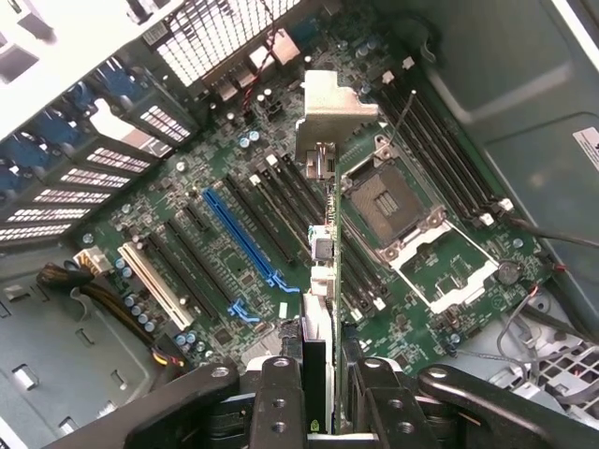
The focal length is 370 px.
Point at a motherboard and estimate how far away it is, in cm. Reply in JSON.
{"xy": [215, 231], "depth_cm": 31.6}
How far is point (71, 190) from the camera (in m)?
0.24
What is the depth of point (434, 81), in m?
0.31
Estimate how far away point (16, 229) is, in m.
0.24
